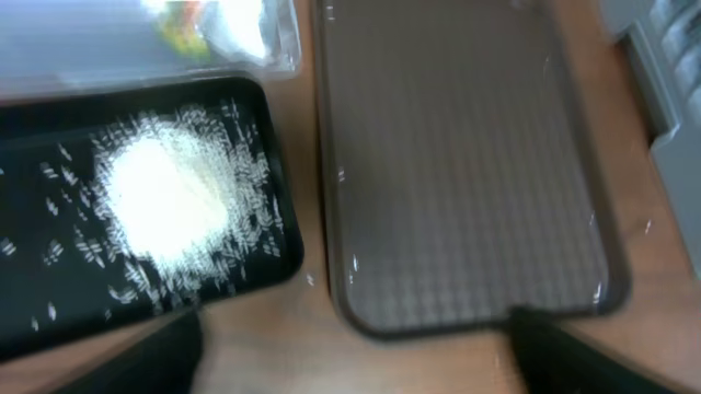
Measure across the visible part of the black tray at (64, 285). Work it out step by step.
True span: about 18.1 cm
Edge pixels: (100, 95), (154, 313)
Span in pixels = sqrt((154 - 100)^2 + (313 - 95)^2) = 225 px
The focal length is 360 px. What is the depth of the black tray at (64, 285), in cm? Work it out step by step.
Distance from the camera = focal length * true span / span in pixels = 360 * 18.1 / 225 = 29.0 cm
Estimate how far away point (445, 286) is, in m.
0.326
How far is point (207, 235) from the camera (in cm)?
30.1
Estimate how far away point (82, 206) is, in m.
0.290
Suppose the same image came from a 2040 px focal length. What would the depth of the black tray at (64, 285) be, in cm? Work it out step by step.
Distance from the camera = focal length * true span / span in pixels = 2040 * 18.1 / 225 = 164.1 cm
